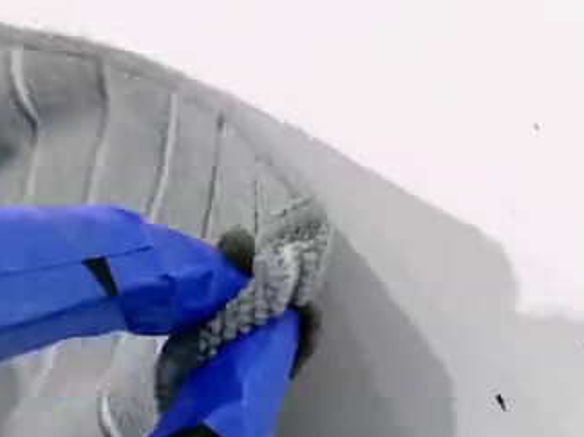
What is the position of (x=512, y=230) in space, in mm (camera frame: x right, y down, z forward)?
(42, 2, 153)

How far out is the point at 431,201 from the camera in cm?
16.2

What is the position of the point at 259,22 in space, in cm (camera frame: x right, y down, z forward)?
(-0.7, -4.3, 18.0)

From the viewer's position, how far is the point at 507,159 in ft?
0.503

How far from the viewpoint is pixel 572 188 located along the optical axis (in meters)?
0.147

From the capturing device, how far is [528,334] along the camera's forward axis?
6.03 inches

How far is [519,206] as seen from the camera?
0.500 feet

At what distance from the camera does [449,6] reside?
6.20 inches

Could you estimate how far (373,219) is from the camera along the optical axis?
6.63 inches

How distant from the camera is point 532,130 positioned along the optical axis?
5.92 inches

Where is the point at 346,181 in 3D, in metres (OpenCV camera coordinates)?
(0.011, -0.008, 0.171)

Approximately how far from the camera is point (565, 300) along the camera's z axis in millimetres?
149
